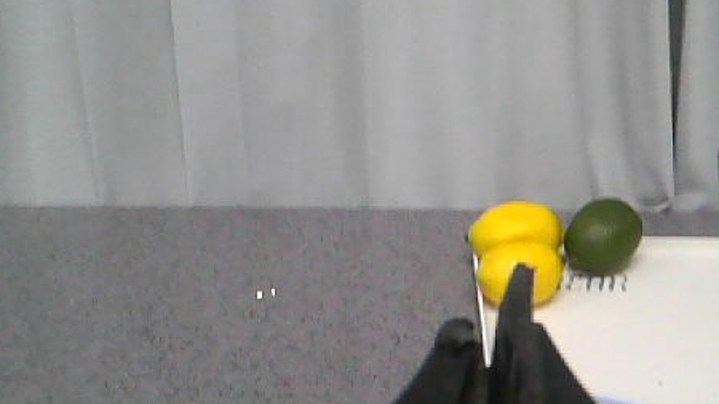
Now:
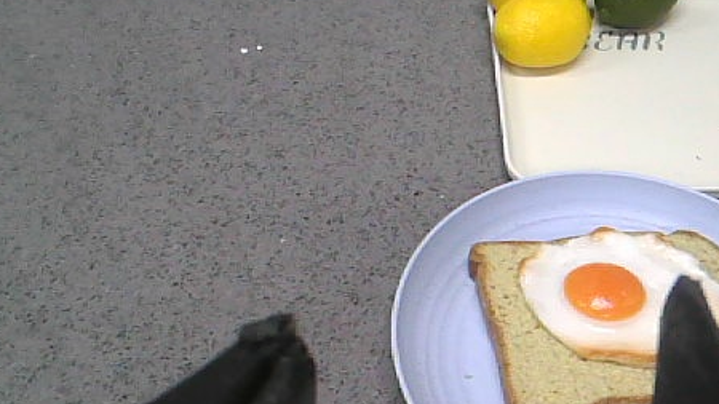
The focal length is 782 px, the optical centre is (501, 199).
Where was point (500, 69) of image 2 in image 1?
[484, 307]
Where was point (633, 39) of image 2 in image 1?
[600, 280]
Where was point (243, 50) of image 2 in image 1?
[259, 294]
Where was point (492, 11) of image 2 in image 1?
[477, 259]
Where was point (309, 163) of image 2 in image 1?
[312, 391]
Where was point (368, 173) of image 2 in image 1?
[364, 398]
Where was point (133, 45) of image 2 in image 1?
[162, 291]
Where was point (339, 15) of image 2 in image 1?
[344, 264]
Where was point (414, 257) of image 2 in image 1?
out of view
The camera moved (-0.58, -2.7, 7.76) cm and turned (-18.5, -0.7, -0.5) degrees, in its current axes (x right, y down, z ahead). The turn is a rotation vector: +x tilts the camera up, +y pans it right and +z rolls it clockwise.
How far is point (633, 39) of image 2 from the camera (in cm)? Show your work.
In image 1: (600, 280)
Lens distortion: small
Corrected for the turn = (600, 280) rotated by (18.5, 0.7, 0.5) degrees = (612, 25)
Shift in x = 612 - 633 = -21 px
Pixels from centre = 612 - 501 = 111 px
Depth = (focal length * move right - pixels from centre * move ahead) / shift = (782 * (-0.58) - 111 * 7.76) / (-21) = (-453.56 - 861.36) / (-21) = -1314.92 / (-21) = 62.6 cm
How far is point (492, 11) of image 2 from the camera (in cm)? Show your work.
In image 1: (477, 259)
Lens distortion: small
Corrected for the turn = (477, 259) rotated by (18.5, 0.7, 0.5) degrees = (487, 2)
Shift in y = 2 - 11 = -9 px, too small to triangulate
Depth by eye ≈ 62.9 cm
